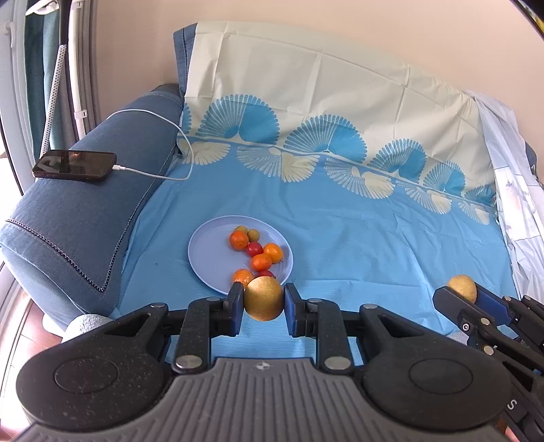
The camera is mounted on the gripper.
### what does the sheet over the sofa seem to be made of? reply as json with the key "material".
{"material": "fabric"}

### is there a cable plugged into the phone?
yes, a white cable is plugged into it.

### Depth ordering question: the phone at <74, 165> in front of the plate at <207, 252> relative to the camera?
yes

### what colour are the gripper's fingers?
black

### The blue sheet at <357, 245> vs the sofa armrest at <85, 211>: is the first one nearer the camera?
no

